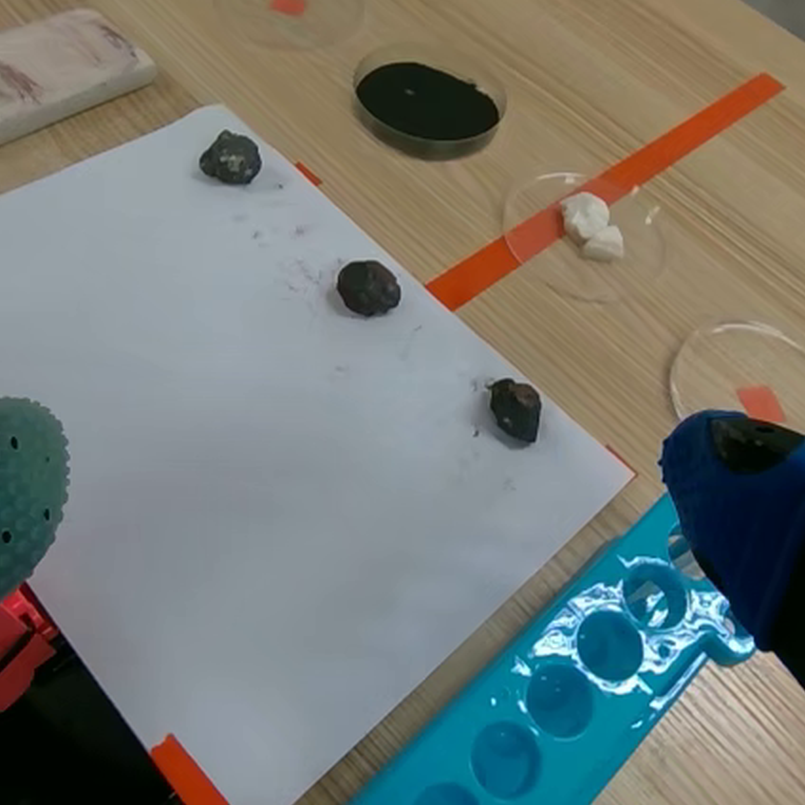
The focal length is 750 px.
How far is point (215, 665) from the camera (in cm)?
26.1
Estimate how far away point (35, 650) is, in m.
0.255
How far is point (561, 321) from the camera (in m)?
0.366
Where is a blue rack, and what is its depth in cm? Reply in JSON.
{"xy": [606, 638], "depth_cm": 27.2}
